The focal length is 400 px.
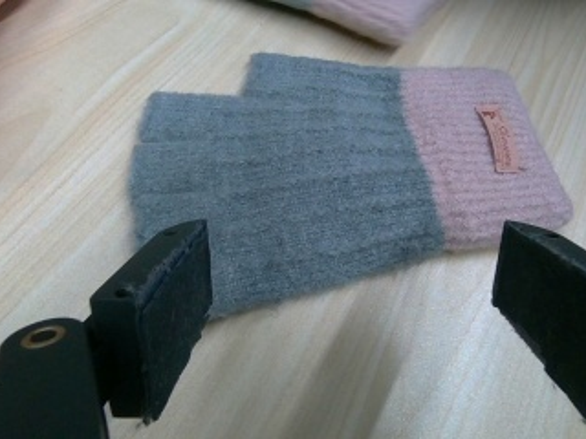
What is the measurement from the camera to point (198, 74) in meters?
0.174

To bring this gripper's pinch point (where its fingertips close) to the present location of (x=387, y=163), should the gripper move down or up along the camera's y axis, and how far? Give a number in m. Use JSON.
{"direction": "up", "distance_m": 0.028}

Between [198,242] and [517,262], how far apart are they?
0.235 ft

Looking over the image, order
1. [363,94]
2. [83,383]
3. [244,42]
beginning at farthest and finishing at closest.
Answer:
[244,42]
[363,94]
[83,383]

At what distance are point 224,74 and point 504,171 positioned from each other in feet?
0.406

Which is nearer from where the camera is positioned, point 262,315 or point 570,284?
point 570,284

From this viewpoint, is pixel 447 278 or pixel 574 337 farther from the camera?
pixel 447 278

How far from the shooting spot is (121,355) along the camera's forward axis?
6.7 centimetres

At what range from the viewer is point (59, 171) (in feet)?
0.485

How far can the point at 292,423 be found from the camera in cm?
11.7

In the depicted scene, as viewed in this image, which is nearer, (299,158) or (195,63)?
(299,158)

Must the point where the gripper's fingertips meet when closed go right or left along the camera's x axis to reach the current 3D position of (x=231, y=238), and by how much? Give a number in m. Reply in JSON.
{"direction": "left", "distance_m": 0.037}

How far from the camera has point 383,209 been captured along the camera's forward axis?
13.4 cm

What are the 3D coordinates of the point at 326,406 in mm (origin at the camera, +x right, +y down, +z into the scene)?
(10, 57, 119)

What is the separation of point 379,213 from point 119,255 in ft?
0.289

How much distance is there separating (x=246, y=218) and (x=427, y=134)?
0.258 ft

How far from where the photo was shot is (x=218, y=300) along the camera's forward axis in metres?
0.126

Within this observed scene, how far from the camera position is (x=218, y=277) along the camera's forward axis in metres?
0.128

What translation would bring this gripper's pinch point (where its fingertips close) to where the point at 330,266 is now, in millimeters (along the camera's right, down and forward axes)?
(-4, 8, 19)

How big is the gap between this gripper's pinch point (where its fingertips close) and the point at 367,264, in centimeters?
2.5

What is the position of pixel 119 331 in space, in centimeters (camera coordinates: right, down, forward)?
(-2.8, 1.8, 6.6)

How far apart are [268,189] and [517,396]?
10.7cm

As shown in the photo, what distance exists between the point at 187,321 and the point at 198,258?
0.013m

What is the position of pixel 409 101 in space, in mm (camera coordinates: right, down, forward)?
(49, -49, 163)

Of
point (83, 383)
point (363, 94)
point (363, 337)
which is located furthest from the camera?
point (363, 94)

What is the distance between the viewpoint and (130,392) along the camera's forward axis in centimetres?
6.8

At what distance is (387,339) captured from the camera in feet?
0.425
